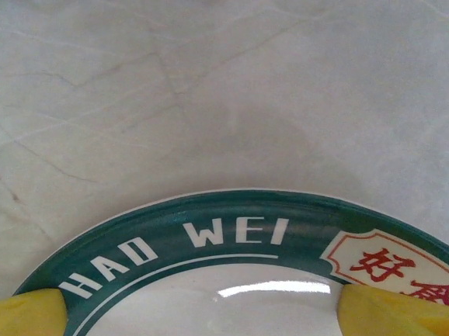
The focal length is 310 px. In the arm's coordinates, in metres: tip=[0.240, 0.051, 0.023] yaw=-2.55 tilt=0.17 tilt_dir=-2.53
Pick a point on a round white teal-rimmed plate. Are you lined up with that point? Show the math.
Round white teal-rimmed plate: pixel (210, 233)
Spot straight below the gripper: (198, 294)
Offset right in the picture ≈ 0.003 m
Offset up in the picture ≈ 0.023 m
Picture right, in the arm's axes = (cos(yaw), sin(yaw)) = (cos(-2.55), sin(-2.55)) = (-0.830, -0.558)
Picture up, in the arm's axes = (-sin(yaw), cos(yaw)) = (0.558, -0.830)
Move = offset right · picture right + offset up · picture up = 0.003 · (-0.830, -0.558) + 0.023 · (0.558, -0.830) = (0.010, -0.021) m
New position = tip + move = (0.240, 0.051) + (0.010, -0.021) = (0.250, 0.030) m
Distance to move = √(0.010² + (-0.021)²) = 0.023 m
Lined up (within 0.02 m)? 0.023 ≥ 0.02, so no
